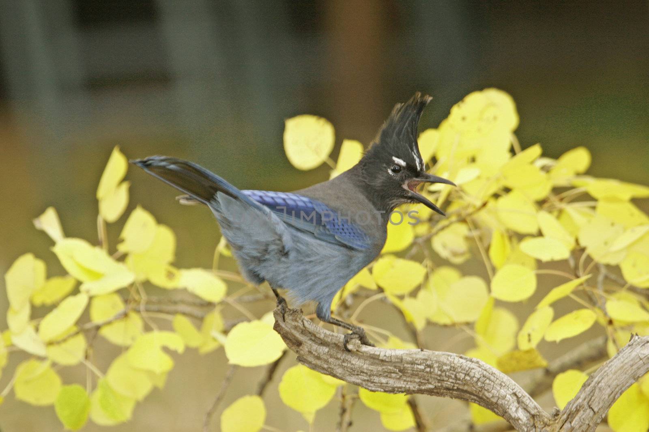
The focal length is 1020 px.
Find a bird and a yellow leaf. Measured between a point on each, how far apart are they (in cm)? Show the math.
Bird: at (314, 216), depth ~ 80.0 cm
Yellow leaf: at (253, 344), depth ~ 77.9 cm
Gap across the image ~ 10.8 cm
Depth gap = 80.0 - 77.9 = 2.1 cm
Straight-line distance = sqrt(gap across the image**2 + depth gap**2) = sqrt(10.8**2 + 2.1**2) = 11.0 cm
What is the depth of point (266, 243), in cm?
78.5
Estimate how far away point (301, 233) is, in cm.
79.7
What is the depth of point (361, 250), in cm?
81.1
